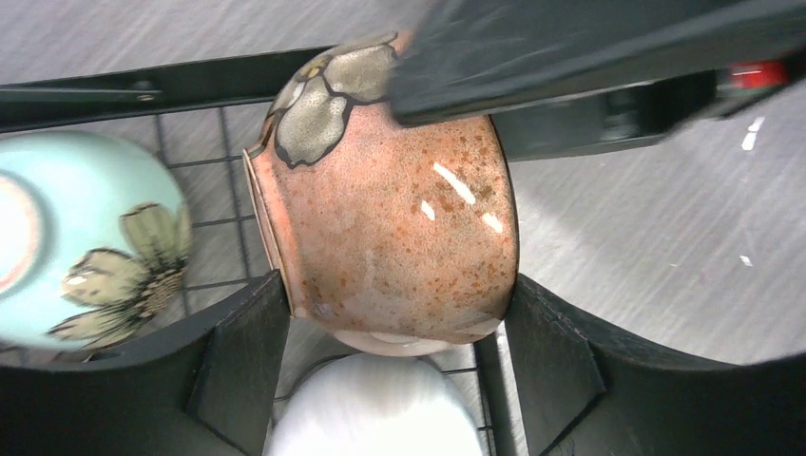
**Question:** Work out how far the mint bowl seen at x=76, y=237 is from the camera's viewpoint. Give it in m. No need to be exact. Leave out the unit.
**Answer:** 0.18

**Question:** Width of the tan speckled bowl seen at x=390, y=209 please. Give it in m. No need to be exact. Leave out the unit.
**Answer:** 0.07

**Question:** Between the mint bowl seen at x=76, y=237 and the tan speckled bowl seen at x=390, y=209, how far is it? Give it in m. No need to be exact. Leave out the unit.
**Answer:** 0.15

